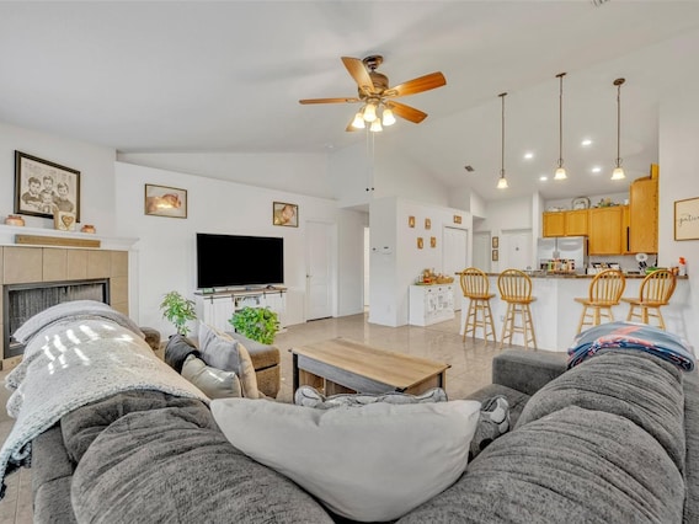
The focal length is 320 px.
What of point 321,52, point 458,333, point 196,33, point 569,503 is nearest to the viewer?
point 569,503

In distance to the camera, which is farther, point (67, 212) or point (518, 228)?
point (518, 228)

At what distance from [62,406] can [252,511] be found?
68cm

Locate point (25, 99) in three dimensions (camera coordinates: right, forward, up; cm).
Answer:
(-265, 278, 134)

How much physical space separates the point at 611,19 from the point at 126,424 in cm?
434

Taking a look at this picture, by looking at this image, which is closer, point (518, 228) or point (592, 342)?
point (592, 342)

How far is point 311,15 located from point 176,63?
1103mm

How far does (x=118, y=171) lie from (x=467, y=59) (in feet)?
14.5

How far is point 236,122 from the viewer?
3.98 meters

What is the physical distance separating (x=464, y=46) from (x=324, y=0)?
4.91ft

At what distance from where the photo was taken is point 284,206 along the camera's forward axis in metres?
6.02

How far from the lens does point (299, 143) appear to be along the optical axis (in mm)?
5369

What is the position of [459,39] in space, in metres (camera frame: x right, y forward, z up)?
(0.99, 2.83, 1.98)

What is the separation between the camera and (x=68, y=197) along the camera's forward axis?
149 inches

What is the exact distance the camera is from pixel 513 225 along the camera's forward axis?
756cm

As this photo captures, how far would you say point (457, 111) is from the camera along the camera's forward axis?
4.89 meters

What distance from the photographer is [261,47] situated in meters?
2.49

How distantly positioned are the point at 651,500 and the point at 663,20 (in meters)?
4.33

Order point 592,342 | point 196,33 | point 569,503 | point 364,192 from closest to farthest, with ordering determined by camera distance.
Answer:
point 569,503, point 592,342, point 196,33, point 364,192

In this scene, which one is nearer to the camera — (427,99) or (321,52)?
(321,52)

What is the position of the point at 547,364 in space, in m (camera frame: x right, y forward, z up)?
(1.16, 1.83, -0.60)

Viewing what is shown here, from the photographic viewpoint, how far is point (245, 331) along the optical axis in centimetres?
295

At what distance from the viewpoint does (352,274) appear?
7.08 m
